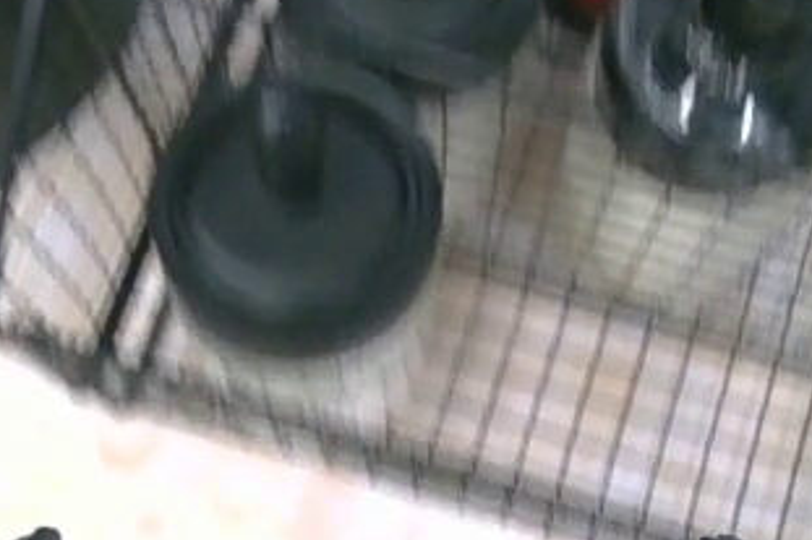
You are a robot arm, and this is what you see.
Operator: Is the black lid located at <296, 178> wider than what fits between fingers that open to 0.03m? Format: JSON
Robot: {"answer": true}
Operator: Is the black lid located at <296, 178> positioned on the right or on the left of the black-capped container located at <734, 32>, as seen in the image? Format: JSON
Robot: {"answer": "left"}
